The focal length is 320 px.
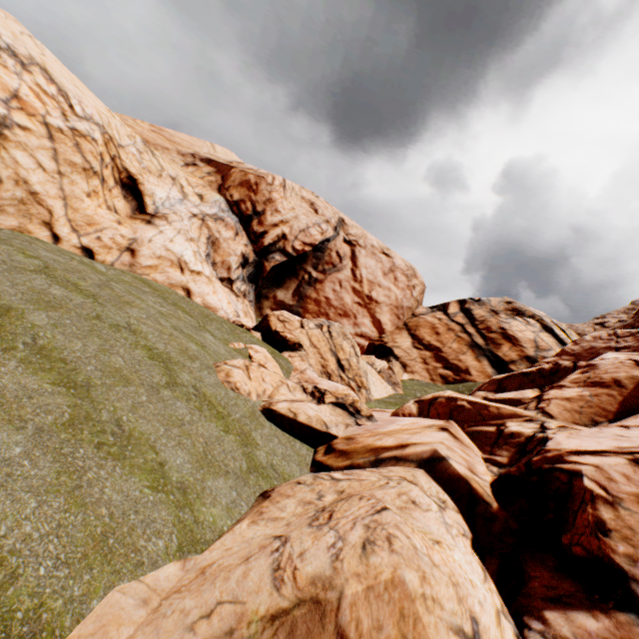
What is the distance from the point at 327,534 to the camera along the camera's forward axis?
5367 millimetres

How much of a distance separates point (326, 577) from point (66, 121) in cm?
2381

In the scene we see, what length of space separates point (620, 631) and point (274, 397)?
10679 mm

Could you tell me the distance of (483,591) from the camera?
5.00m

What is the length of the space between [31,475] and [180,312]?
39.0 feet

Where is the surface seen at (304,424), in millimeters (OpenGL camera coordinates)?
(-578, -3933, -11930)

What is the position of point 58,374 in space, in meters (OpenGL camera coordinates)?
(-6.33, -1.34, -7.75)

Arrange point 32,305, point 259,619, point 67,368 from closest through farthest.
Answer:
point 259,619 < point 67,368 < point 32,305

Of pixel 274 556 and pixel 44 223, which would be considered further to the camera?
pixel 44 223

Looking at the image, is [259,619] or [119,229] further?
[119,229]

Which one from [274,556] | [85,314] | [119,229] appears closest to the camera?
[274,556]

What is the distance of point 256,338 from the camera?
19422 mm

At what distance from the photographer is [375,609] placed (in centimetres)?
425

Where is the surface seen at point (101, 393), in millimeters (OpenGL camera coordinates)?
(-5428, -1851, -7949)

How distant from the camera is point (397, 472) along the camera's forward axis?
9.14 m

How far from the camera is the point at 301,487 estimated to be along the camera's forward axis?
8086 mm

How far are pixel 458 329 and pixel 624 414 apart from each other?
2407 centimetres

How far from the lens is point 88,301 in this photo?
1112 centimetres

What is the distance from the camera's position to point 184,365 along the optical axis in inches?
441

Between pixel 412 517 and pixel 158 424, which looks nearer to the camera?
pixel 412 517

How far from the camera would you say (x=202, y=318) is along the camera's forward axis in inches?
710

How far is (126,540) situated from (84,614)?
3.52 feet

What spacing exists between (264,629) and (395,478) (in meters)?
5.23
